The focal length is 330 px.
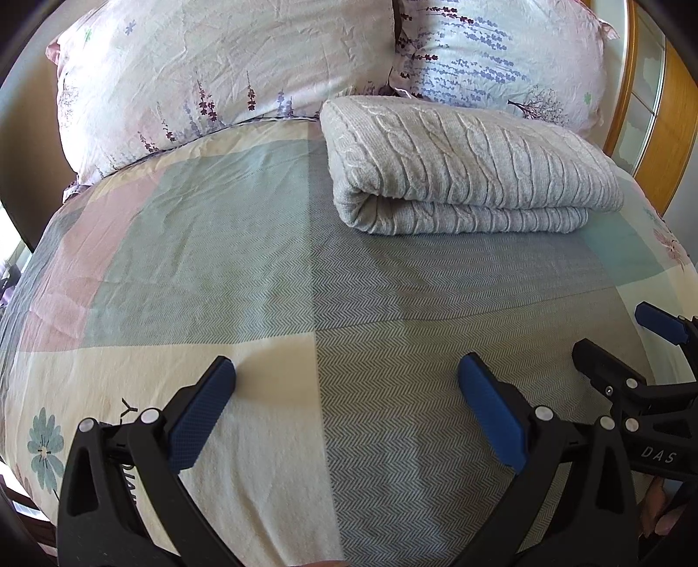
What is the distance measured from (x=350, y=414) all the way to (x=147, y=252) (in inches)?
7.28

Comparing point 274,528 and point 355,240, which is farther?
point 355,240

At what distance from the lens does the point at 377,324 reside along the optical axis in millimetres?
149

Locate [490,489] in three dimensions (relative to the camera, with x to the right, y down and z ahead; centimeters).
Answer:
(5.9, 7.7, 9.9)

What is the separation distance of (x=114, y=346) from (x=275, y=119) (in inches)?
13.30

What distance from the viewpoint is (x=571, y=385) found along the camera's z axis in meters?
0.12

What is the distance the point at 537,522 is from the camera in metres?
0.08

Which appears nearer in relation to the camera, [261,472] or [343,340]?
[261,472]

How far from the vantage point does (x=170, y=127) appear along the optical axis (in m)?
0.29

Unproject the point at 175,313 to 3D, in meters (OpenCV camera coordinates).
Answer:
(-0.101, 0.004, 0.152)

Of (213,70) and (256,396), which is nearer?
(256,396)

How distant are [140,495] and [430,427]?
0.13 m

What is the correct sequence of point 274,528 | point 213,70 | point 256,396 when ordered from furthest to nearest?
point 213,70 → point 256,396 → point 274,528

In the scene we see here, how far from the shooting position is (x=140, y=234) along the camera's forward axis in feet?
0.65

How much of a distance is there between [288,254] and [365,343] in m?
0.08

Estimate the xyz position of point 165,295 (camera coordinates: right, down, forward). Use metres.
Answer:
(-0.113, -0.006, 0.160)

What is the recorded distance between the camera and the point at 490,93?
1.035ft

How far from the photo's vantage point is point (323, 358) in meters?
0.14

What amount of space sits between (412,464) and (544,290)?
13.6 cm

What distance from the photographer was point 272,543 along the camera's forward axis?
8.7 centimetres

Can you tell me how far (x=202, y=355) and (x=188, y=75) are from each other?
1.141 feet

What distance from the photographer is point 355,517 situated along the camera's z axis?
0.10 metres

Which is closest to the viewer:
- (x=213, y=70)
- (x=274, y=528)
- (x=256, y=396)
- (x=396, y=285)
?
(x=274, y=528)
